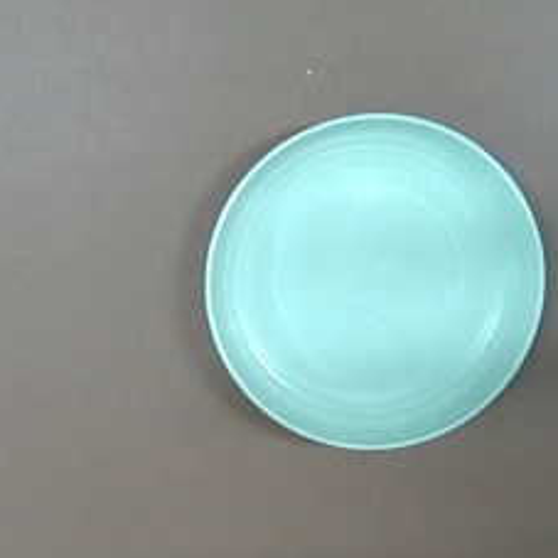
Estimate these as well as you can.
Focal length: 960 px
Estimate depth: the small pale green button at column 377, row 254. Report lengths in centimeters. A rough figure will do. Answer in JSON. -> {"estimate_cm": 54}
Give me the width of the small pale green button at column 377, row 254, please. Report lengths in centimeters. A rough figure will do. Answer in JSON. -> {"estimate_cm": 18}
